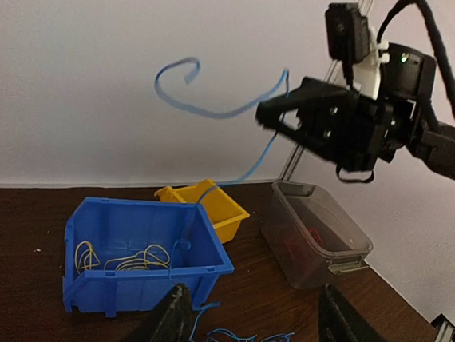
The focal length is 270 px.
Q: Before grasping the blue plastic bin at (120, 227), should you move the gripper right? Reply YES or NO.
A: NO
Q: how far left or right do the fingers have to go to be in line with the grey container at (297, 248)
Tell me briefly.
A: From here, 0.085 m right.
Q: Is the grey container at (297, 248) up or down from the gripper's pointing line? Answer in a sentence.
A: In the end effector's frame, pointing straight at the grey container at (297, 248) requires the gripper to move down.
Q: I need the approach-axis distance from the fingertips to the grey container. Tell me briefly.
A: 0.326 m.
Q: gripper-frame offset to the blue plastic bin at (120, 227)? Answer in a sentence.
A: It's 0.226 m left, 0.185 m down and 0.258 m forward in the gripper's frame.
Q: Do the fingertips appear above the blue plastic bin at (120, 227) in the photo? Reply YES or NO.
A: NO.
